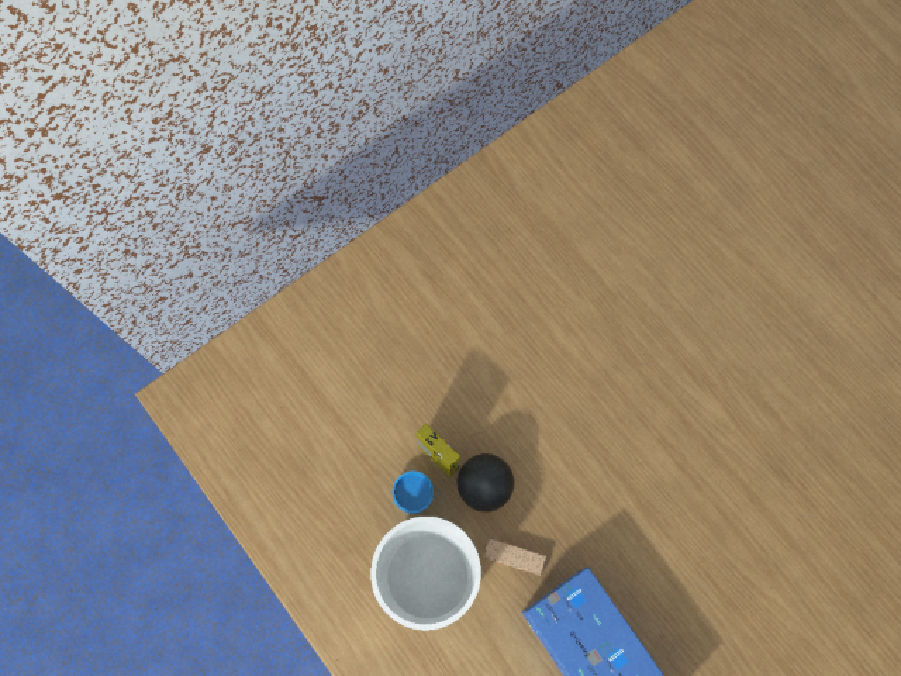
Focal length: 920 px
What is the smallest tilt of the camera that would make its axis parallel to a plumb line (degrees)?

17

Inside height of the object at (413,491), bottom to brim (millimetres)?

13

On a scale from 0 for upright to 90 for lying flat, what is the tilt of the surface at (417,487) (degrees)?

89

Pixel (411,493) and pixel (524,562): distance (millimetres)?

131

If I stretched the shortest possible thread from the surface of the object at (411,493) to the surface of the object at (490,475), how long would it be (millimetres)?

24

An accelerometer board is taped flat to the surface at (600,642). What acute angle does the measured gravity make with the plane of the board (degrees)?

90

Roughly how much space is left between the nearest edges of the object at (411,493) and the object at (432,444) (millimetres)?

17

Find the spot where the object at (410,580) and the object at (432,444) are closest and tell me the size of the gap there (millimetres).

51

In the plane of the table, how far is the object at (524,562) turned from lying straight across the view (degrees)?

17

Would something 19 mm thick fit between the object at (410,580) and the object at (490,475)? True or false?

True

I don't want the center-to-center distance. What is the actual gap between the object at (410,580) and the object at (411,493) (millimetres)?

17

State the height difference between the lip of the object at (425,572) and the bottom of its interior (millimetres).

83

